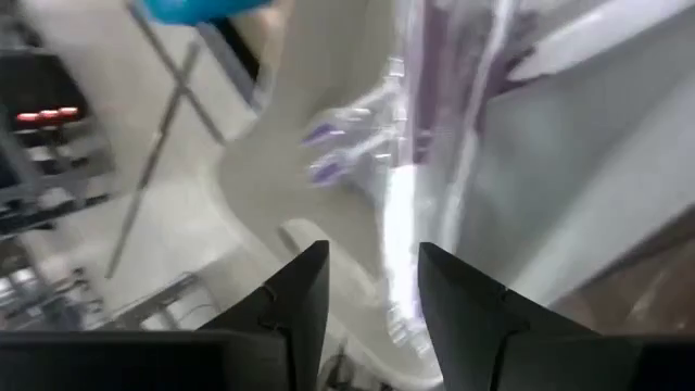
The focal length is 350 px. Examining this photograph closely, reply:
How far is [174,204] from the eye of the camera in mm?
2415

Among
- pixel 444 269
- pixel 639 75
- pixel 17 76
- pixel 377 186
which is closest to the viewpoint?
pixel 444 269

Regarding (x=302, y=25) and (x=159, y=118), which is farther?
(x=159, y=118)

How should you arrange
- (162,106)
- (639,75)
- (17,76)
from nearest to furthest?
(639,75) → (162,106) → (17,76)

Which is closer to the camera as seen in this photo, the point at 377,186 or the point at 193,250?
the point at 377,186

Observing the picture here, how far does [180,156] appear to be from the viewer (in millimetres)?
2127

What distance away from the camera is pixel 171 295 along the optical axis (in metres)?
2.622

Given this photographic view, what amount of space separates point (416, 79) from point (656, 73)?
8.1 cm

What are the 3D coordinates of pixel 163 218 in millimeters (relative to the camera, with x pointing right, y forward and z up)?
(-1397, 2618, -151)

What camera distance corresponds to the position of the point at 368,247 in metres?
0.176

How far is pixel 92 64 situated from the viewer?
2.410m

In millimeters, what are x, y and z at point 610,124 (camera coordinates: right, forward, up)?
(99, 133, 28)

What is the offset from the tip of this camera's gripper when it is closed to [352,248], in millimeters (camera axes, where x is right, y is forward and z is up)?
(-9, 67, -6)

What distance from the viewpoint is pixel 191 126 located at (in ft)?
6.360

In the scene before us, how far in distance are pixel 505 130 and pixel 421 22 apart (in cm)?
6.4

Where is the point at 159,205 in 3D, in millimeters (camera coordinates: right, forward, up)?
(-1411, 2583, -53)

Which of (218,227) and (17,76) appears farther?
(17,76)

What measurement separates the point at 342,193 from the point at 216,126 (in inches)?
70.41

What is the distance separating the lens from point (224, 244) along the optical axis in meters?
2.203

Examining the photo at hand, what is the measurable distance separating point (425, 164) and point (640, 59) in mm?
81

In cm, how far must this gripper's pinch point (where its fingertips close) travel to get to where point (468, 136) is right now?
5.7

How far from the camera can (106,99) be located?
8.106 ft

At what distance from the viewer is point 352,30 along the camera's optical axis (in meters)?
0.180

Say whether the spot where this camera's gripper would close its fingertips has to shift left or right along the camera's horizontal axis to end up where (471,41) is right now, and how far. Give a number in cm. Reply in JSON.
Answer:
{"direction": "right", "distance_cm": 3.1}

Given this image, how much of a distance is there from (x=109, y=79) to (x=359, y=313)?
112.79 inches

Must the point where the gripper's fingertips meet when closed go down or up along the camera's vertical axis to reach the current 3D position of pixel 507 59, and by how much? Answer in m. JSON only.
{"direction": "up", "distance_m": 0.069}

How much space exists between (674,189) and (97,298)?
18.474ft
